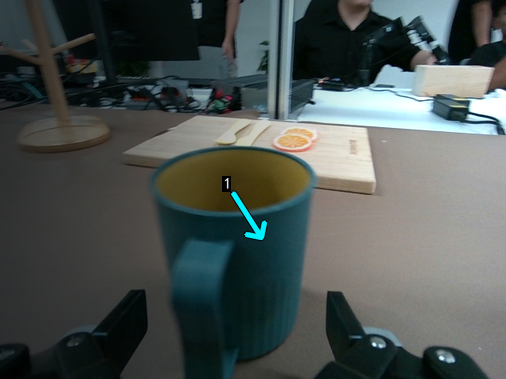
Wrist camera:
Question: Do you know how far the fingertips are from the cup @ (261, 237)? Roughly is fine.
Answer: I'd put it at 58 millimetres.

